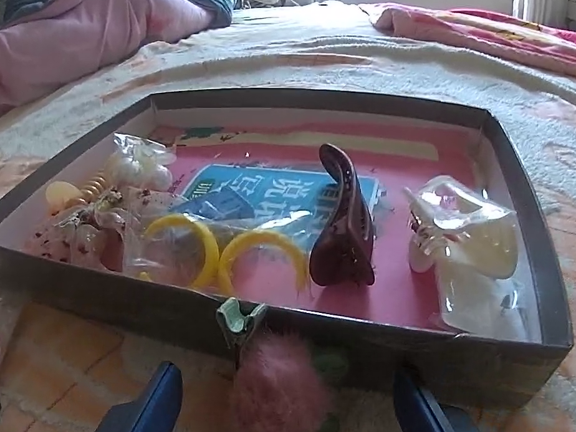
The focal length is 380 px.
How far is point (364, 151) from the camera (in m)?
0.267
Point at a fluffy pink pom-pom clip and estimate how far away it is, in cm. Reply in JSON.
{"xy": [282, 400], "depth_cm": 10.1}
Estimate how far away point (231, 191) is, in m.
0.190
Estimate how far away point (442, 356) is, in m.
0.106
